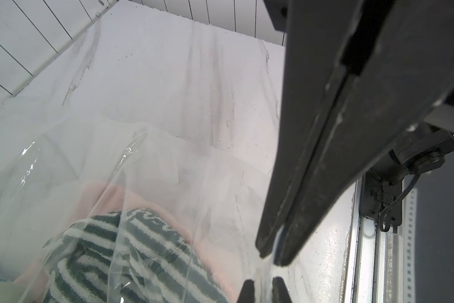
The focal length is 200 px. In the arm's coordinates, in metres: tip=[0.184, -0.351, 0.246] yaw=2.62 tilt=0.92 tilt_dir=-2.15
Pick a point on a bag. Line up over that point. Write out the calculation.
Bag: pixel (48, 164)
Going straight down, the gripper lands at: (253, 286)
Error right in the picture ≈ -0.335 m
Error up in the picture ≈ 0.165 m
Picture right, in the arm's axes = (cos(yaw), sin(yaw)) = (cos(2.62), sin(2.62)) = (-0.867, 0.498)
Picture up, in the arm's axes = (-sin(yaw), cos(yaw)) = (-0.498, -0.867)
Move = error right * picture right + error up * picture up = -0.335 * (-0.867, 0.498) + 0.165 * (-0.498, -0.867) = (0.208, -0.310) m
New position = tip + move = (0.184, -0.351) + (0.208, -0.310) = (0.392, -0.661) m
Length of the move = sqrt(0.208^2 + (-0.310)^2) = 0.373 m
Lined up before the move (within 0.02 m)? 0.373 >= 0.02, so no
